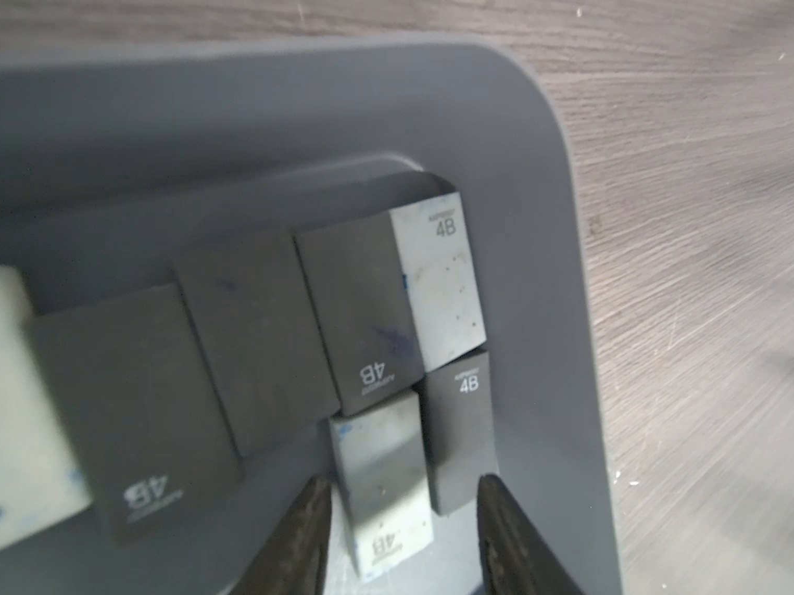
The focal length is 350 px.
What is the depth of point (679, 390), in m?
0.20
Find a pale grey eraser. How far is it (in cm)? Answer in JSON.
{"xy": [383, 487], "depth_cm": 8.8}
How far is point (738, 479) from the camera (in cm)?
25.3
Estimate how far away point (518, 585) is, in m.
0.07
